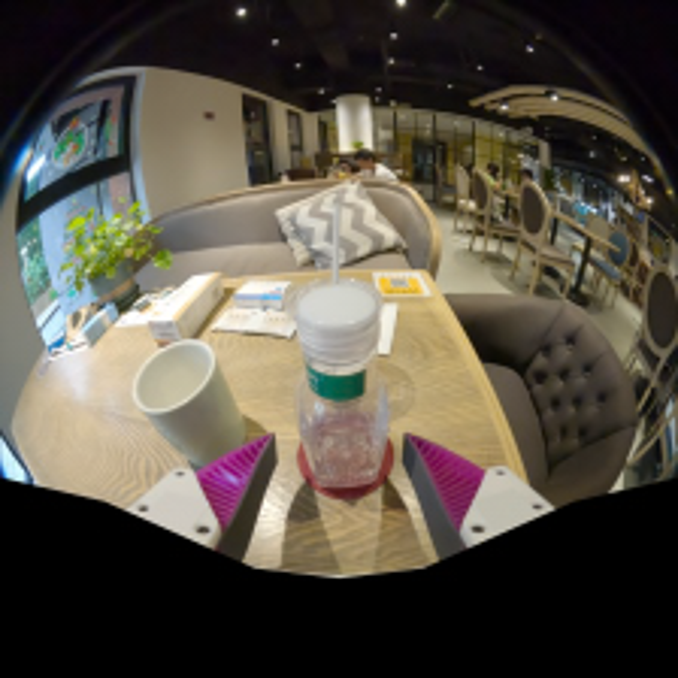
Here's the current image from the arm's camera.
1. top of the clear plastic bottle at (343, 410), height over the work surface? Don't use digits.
Seventeen centimetres.
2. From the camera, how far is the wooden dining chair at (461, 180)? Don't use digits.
Two hundred eighty-eight centimetres.
